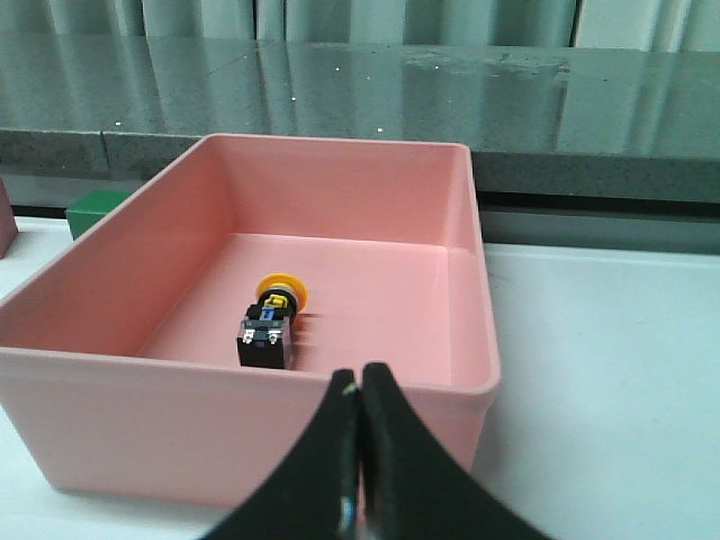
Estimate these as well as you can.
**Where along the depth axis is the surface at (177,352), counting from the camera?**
Approx. 385 millimetres.

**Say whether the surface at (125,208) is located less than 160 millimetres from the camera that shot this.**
No.

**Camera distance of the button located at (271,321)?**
Approx. 354 millimetres.

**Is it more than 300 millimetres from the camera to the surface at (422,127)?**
Yes.

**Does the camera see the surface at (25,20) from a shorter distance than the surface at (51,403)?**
No.

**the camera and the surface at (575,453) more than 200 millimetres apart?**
Yes.

